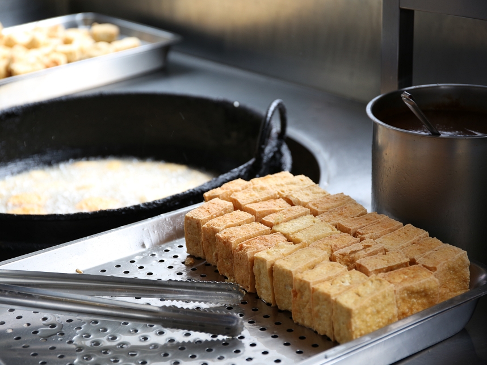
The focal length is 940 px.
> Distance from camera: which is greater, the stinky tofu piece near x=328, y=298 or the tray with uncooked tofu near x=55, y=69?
the tray with uncooked tofu
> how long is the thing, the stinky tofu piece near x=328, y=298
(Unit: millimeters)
~57 millimeters
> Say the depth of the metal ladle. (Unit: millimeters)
~848 millimeters
